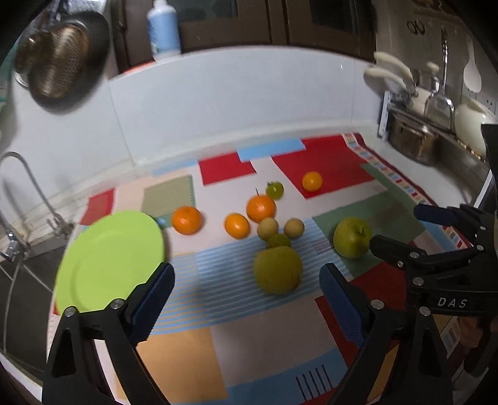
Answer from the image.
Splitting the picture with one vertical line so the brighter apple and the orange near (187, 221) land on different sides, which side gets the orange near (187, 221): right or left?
Left

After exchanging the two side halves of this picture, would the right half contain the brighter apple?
No

